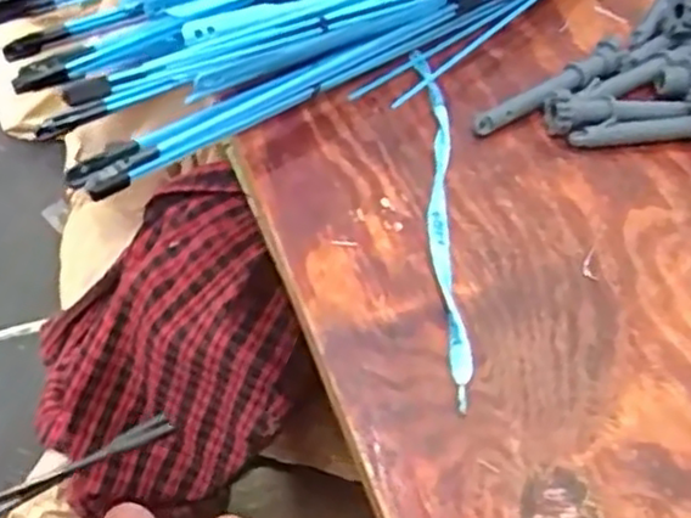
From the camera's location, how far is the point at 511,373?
1.031 ft

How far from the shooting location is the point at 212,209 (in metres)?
0.69

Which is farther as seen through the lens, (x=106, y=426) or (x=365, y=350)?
(x=106, y=426)

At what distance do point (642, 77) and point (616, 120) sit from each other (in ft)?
0.15

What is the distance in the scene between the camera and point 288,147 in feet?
1.26

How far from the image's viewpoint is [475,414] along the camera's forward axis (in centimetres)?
30.3

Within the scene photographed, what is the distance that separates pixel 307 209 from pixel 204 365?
30.9 centimetres

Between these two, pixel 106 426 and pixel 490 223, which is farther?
pixel 106 426

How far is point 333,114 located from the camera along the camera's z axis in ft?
1.31

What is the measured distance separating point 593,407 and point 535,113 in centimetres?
16.3

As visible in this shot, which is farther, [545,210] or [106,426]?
[106,426]

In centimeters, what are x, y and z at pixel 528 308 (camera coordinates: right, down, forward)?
(7.6, 2.0, 33.6)

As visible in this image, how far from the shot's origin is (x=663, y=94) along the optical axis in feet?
1.36

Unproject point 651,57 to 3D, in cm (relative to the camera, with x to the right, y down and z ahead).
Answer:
(16.5, -10.8, 43.6)

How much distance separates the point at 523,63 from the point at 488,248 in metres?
0.14

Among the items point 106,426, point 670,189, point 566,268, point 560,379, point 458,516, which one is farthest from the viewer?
point 106,426

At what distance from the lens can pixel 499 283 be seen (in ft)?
1.13

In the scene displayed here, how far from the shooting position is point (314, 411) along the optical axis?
668 mm

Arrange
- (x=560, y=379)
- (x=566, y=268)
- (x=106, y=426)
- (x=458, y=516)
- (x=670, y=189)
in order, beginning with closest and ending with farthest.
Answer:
(x=458, y=516), (x=560, y=379), (x=566, y=268), (x=670, y=189), (x=106, y=426)

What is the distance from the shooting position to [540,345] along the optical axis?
32.4cm

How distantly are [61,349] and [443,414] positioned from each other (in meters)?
0.70

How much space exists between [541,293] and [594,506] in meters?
0.09

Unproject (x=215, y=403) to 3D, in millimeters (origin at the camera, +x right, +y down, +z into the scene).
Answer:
(-105, 116, 657)
